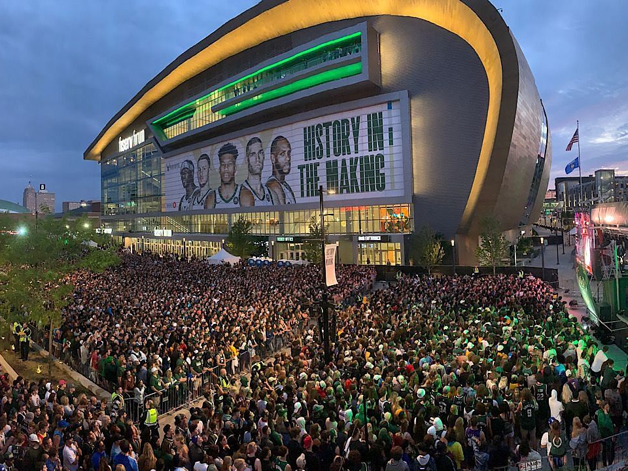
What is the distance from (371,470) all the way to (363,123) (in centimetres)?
4112

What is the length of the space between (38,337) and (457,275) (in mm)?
24918

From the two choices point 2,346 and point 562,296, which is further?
point 562,296

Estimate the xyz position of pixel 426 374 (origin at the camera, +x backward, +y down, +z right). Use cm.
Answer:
(-1054, 318, 256)

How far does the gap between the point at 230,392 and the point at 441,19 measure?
40.4 m

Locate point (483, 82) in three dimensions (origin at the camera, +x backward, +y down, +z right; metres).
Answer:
(-39.86, -13.23, 14.56)

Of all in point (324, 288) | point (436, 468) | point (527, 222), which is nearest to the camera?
point (436, 468)

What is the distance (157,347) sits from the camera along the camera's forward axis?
14.5 m

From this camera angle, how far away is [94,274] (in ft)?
120

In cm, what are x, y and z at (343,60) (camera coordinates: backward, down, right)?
(-4532, -1731, 291)

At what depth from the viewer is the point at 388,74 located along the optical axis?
1759 inches

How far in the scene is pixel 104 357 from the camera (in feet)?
46.2

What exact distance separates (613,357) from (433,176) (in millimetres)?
28941

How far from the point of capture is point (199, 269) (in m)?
34.2

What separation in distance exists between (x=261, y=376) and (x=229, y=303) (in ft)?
31.7

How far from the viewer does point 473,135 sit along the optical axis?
40.1 metres

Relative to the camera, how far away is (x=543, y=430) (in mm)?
9588

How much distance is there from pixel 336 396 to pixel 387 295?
40.3 ft

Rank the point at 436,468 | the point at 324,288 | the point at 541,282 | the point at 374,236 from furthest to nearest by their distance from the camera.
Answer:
the point at 374,236 > the point at 541,282 > the point at 324,288 > the point at 436,468

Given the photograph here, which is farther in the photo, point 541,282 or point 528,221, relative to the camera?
point 528,221

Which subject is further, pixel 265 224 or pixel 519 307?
pixel 265 224

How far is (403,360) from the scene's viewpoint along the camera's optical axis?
11.2m

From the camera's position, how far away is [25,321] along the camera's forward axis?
17968mm
